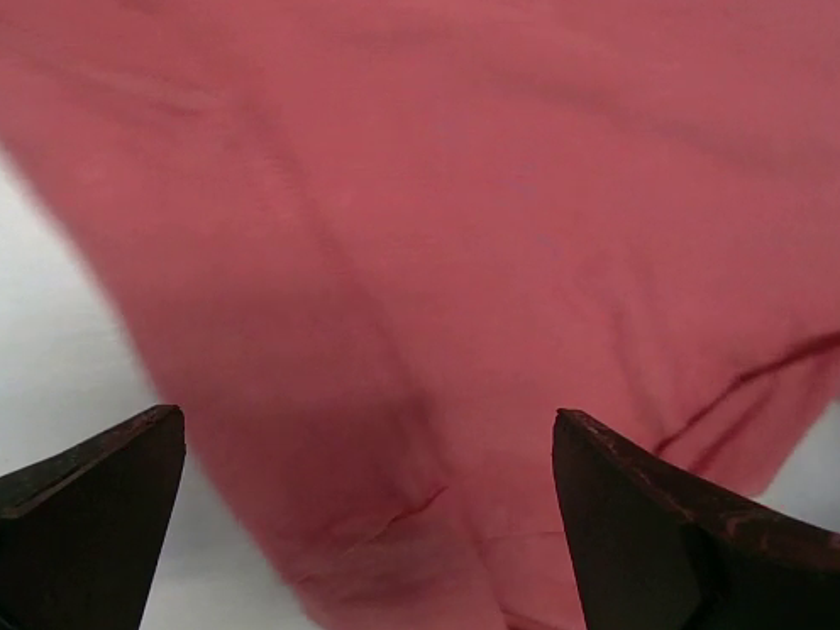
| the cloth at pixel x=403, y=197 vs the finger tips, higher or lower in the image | Higher. |
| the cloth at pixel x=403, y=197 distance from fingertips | 9.9 cm. |
